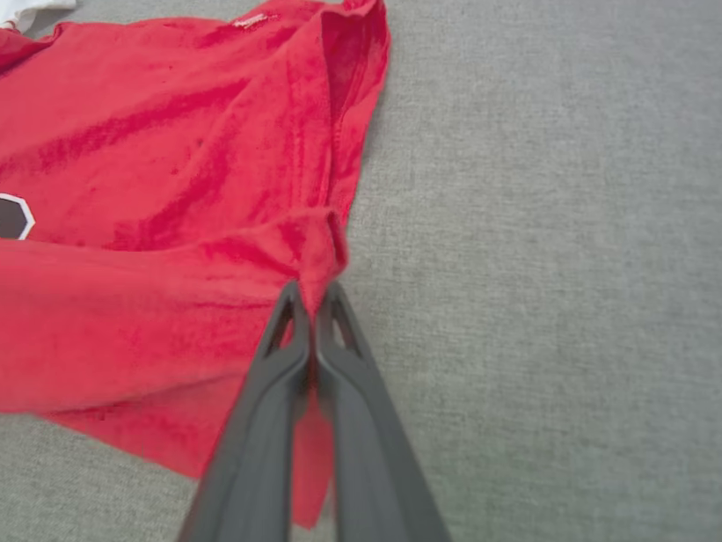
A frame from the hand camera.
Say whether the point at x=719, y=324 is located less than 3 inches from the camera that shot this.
No
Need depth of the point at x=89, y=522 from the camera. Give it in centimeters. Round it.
13 centimeters
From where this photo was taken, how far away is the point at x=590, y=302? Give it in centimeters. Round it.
16 centimeters
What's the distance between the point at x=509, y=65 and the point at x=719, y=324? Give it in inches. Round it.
6 inches
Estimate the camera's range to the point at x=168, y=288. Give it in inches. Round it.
5 inches
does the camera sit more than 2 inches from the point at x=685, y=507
Yes
